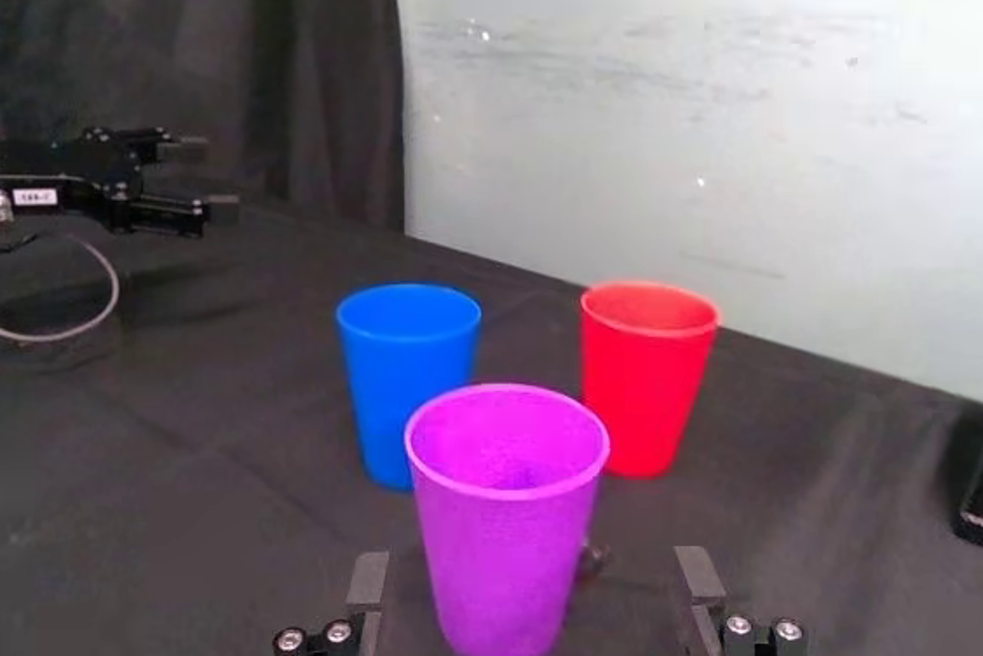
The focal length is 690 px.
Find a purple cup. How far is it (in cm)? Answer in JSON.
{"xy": [508, 520], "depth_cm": 19.1}
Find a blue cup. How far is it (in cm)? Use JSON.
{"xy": [408, 379], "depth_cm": 28.7}
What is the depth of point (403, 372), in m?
0.29
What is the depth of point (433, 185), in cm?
102.1
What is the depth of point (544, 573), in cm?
20.7
